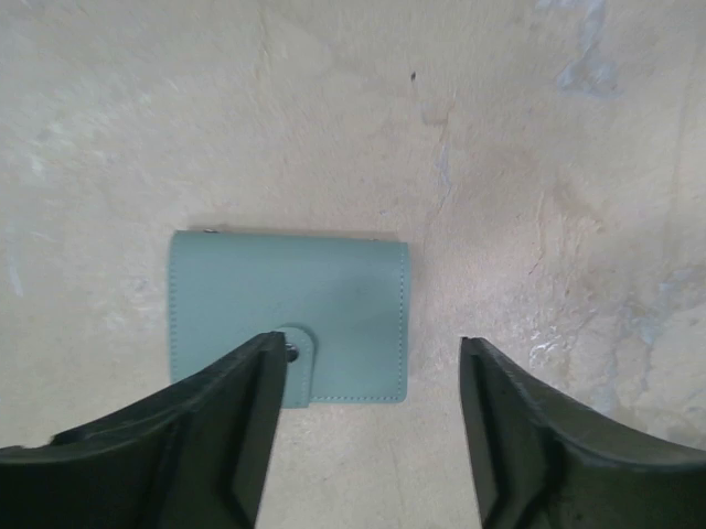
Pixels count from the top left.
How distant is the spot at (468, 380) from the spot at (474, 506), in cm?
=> 16.0 cm
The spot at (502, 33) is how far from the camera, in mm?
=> 215 mm
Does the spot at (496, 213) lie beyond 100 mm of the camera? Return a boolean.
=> true
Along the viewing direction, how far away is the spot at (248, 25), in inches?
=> 8.5 in
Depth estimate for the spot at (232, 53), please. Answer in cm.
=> 21.8 cm
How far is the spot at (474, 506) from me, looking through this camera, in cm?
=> 25.0 cm
